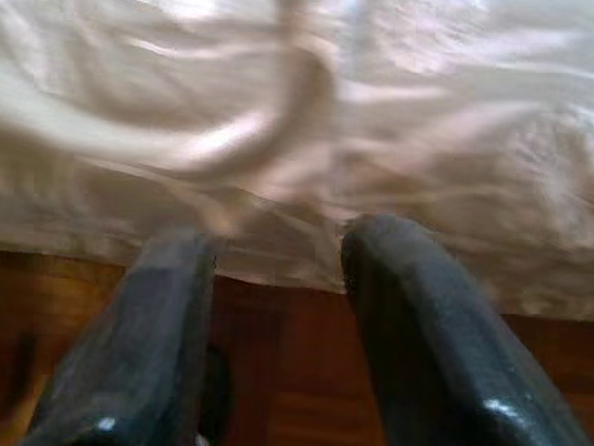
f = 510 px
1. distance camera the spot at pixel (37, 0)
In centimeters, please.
I'd estimate 23 cm.
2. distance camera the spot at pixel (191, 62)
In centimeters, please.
I'd estimate 24 cm.
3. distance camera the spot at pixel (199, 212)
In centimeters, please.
I'd estimate 29 cm.
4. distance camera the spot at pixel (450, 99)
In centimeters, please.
I'd estimate 25 cm.
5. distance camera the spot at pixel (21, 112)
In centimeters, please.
I'd estimate 24 cm.
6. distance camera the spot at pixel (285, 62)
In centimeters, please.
I'd estimate 24 cm.
